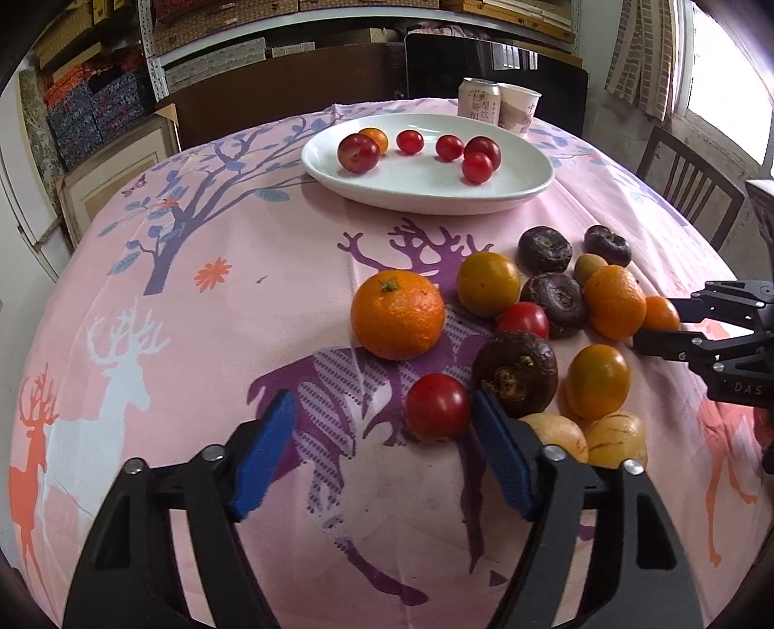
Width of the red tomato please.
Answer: Around 1.1 inches.
